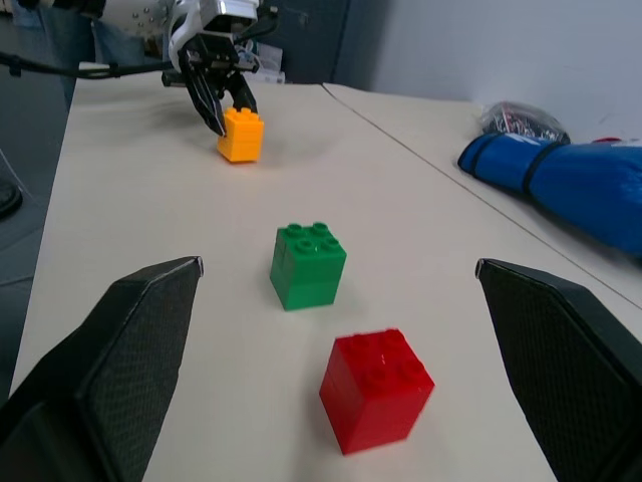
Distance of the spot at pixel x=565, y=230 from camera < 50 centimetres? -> Yes.
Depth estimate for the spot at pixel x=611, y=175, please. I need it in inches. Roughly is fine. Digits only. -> 13
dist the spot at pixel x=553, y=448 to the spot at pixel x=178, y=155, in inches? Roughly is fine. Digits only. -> 14
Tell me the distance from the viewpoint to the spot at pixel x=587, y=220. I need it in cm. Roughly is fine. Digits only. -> 35
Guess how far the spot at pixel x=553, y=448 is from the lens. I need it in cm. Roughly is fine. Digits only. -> 7
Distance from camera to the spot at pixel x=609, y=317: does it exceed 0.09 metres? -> No.
